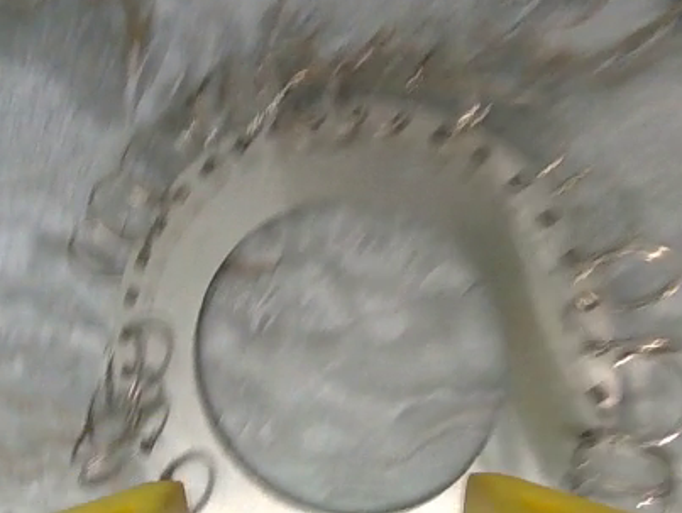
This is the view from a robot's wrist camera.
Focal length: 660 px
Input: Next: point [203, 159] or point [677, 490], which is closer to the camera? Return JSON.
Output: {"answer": "point [677, 490]"}
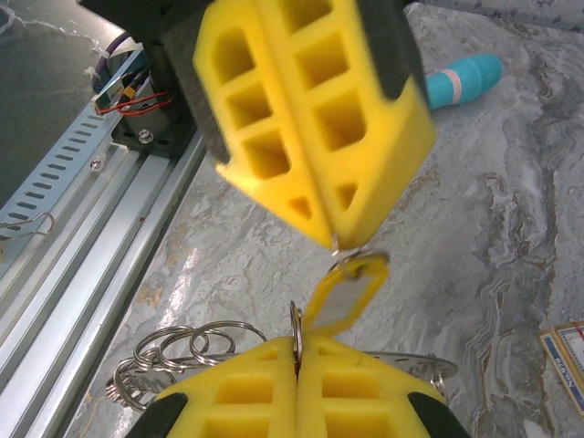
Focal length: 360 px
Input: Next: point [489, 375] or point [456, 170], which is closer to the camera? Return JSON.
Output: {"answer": "point [489, 375]"}
